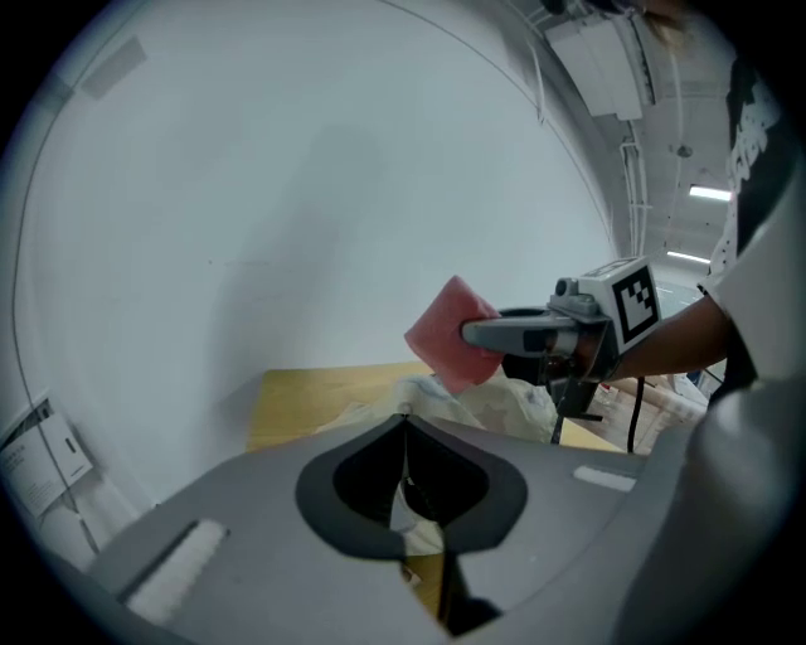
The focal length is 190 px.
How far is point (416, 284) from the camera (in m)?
0.527
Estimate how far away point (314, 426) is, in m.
0.269
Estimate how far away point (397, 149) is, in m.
0.400
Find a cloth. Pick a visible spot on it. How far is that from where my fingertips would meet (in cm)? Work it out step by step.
Where the fingertips would meet: at (416, 407), depth ≈ 11.0 cm
Cloth: at (450, 330), depth ≈ 19.0 cm
Forward = object depth − fingertip depth = 19.0 − 11.0 = 8.0 cm
Right of the fingertips ≈ 3.9 cm
Down from the fingertips ≈ -4.3 cm
Total distance = √(forward² + right² + down²) = √(8.0² + 3.9² + (-4.3)²) = 9.9 cm
